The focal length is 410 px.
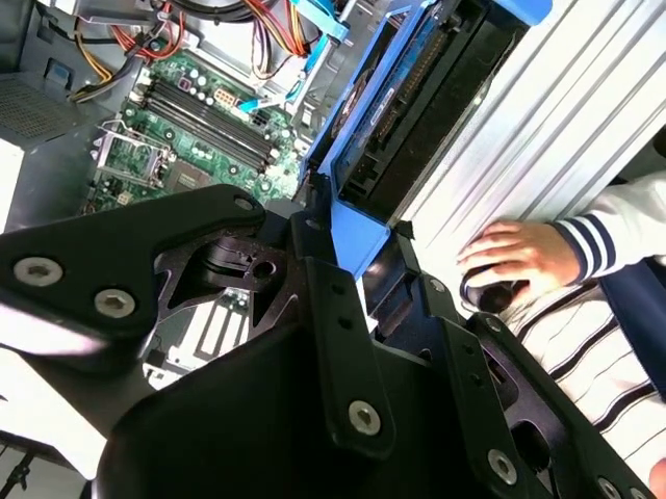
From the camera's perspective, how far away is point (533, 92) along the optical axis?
17.04 inches

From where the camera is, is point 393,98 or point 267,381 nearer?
point 267,381

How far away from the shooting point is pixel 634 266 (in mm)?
503

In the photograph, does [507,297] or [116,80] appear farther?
[507,297]

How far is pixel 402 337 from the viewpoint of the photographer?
118 mm

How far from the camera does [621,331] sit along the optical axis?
528mm

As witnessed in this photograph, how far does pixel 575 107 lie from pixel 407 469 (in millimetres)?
489

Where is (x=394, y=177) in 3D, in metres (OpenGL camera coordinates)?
(0.021, 0.023, -0.136)

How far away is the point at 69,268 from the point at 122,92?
1.400 feet

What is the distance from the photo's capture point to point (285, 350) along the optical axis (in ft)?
0.26

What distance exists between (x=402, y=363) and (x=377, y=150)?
0.243 ft

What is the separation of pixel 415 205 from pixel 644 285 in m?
0.30

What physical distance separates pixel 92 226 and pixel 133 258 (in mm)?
11

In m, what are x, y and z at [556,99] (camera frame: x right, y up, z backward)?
(0.241, 0.159, -0.436)

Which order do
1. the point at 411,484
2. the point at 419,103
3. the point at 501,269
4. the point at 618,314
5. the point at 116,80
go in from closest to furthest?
the point at 411,484 → the point at 419,103 → the point at 116,80 → the point at 501,269 → the point at 618,314

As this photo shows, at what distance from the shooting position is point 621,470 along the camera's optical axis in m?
0.09

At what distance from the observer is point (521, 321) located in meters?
0.61

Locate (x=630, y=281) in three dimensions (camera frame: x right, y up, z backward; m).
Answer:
(0.372, -0.042, -0.506)

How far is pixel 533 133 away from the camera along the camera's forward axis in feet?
1.49

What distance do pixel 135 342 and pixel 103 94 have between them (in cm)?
44.9

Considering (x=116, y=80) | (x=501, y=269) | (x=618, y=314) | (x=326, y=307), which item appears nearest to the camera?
(x=326, y=307)

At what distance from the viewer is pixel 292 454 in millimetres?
60

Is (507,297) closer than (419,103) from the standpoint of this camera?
No
